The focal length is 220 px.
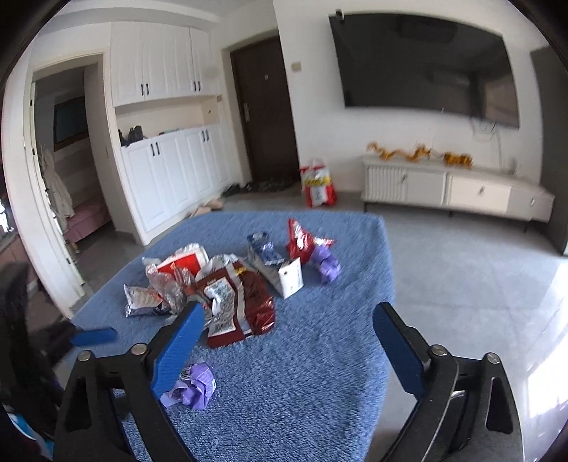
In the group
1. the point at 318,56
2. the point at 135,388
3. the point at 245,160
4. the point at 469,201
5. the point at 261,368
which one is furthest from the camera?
the point at 245,160

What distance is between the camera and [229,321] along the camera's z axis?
9.97 inches

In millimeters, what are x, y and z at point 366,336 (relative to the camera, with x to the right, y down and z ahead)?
(91, 110, 230)

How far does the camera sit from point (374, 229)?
432mm

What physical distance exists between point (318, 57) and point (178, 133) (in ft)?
5.15

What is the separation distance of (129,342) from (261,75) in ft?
9.51

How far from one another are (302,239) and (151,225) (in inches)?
78.21

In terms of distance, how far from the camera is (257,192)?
2.49m

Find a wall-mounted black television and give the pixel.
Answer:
(426,68)

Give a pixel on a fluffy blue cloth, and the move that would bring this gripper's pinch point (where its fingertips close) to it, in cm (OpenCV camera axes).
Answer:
(320, 355), offset (3.4, 9.0, 9.1)

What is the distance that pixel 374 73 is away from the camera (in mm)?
1174

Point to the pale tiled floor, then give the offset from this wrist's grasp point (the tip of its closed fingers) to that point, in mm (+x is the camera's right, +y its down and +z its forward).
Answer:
(462,277), offset (861, 140, 700)

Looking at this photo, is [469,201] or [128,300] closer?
[128,300]

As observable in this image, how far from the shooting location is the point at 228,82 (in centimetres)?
217.9

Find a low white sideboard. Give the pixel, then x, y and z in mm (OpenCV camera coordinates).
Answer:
(454, 188), at (1156, -371, 1170)

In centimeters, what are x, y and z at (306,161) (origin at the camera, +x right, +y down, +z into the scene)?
(16.2, -73.2, 188.8)

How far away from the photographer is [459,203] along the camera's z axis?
1198 millimetres

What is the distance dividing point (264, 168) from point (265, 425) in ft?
9.47

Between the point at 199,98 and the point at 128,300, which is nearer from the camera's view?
the point at 128,300

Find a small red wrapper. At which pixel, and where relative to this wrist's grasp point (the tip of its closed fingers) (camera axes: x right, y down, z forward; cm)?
(300,240), offset (1.8, -4.0, 23.4)

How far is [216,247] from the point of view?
480 mm

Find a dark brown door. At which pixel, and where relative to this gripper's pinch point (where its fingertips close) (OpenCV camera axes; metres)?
(265, 107), offset (-0.294, -1.711, 2.215)

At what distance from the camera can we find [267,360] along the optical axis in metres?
0.23
